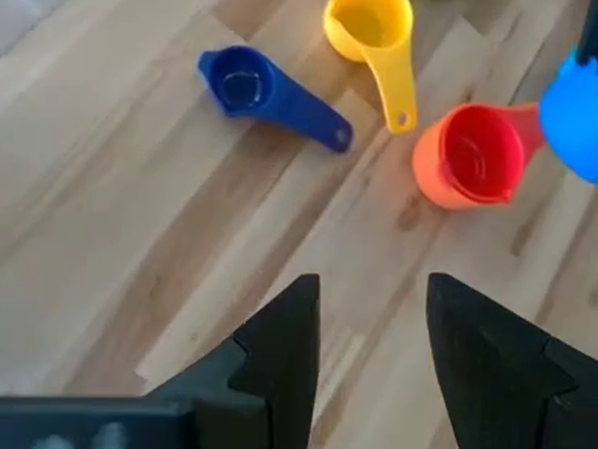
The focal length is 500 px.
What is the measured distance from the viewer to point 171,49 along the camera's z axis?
0.387 m

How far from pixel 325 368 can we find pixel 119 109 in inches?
9.82

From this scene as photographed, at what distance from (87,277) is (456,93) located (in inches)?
13.86

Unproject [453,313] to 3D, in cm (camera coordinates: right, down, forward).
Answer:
(2.7, 1.6, 8.6)

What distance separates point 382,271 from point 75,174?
0.244m

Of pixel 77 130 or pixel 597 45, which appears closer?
pixel 597 45

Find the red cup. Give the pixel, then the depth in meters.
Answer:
(472,158), 0.425 meters

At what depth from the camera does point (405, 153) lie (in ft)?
1.419

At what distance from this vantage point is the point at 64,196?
1.155 ft

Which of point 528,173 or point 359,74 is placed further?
point 528,173

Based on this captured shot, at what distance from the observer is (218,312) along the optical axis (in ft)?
1.214

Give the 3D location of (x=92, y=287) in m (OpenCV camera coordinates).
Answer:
(-0.141, 0.043, 0.349)

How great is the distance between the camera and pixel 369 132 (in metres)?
0.426

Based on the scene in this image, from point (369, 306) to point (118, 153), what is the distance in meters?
0.226

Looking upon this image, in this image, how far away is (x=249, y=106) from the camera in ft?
1.253

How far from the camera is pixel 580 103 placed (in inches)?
9.59

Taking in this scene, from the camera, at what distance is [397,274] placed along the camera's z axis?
41.4 cm

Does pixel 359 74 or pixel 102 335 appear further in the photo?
pixel 359 74
